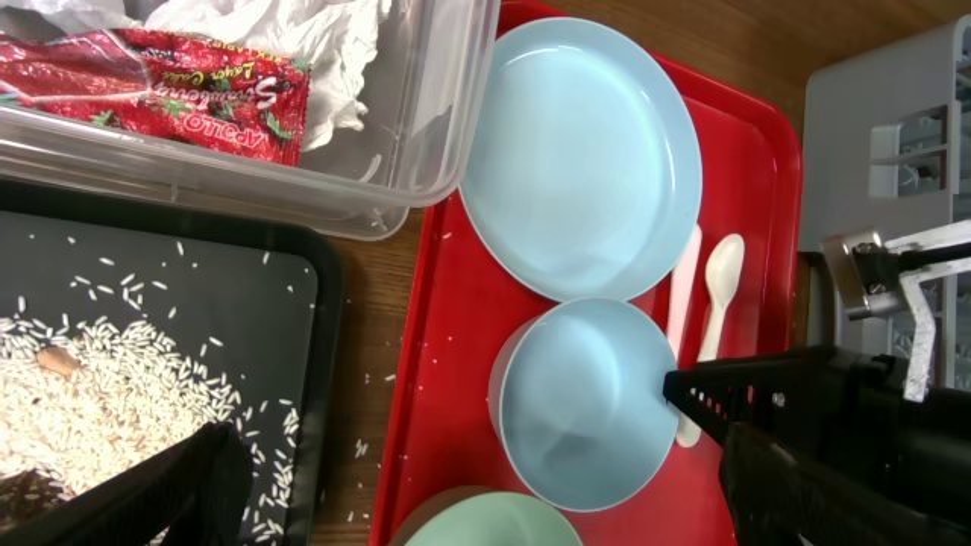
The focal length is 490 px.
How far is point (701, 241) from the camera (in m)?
0.367
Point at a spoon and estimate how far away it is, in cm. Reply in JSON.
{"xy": [722, 270], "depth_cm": 36.1}
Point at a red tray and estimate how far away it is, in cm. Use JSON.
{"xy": [471, 308], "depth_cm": 29.9}
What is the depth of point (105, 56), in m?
0.202
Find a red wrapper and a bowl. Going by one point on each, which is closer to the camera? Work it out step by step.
Red wrapper: at (179, 88), depth ≈ 21.6 cm
Bowl: at (584, 417), depth ≈ 31.4 cm
Depths: 21.6 < 31.4
Closer: red wrapper
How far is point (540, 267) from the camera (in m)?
0.314
